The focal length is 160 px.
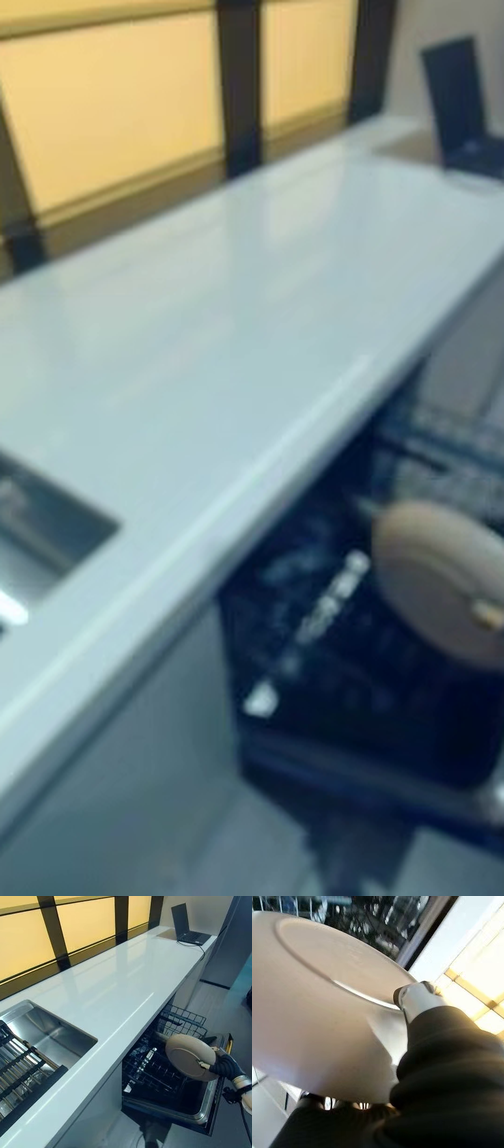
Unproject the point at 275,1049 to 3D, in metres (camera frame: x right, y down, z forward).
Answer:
(-0.050, 0.014, 0.073)

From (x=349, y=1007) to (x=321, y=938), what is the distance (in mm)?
89

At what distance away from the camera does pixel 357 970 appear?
13.6 cm

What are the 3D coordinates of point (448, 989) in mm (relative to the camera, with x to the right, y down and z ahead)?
(343, -158, 831)

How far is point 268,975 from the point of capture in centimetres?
7.7

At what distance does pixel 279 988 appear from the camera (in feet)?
0.25

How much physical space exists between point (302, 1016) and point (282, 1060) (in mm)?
23

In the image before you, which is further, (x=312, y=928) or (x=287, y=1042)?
(x=312, y=928)

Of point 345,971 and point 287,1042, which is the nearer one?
point 287,1042

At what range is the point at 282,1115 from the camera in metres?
1.45

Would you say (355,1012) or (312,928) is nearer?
(355,1012)

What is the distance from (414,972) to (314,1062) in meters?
0.26

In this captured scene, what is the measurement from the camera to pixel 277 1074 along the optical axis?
0.243 ft

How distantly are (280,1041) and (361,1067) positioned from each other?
43mm

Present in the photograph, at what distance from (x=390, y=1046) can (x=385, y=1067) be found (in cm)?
1.2

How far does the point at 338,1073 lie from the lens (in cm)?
8.1

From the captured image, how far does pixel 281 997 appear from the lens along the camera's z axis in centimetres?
7.5

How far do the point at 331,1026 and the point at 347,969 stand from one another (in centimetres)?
6.5

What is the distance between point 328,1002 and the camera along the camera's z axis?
0.270 ft

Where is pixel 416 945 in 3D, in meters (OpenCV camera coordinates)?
(0.064, -0.132, 0.285)

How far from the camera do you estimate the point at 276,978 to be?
7.7 centimetres
